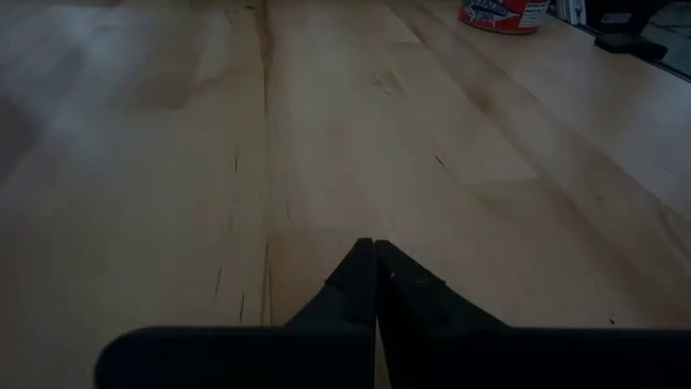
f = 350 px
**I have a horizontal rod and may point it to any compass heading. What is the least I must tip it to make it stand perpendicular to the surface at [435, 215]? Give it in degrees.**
90

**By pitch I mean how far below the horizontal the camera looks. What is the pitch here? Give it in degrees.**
42

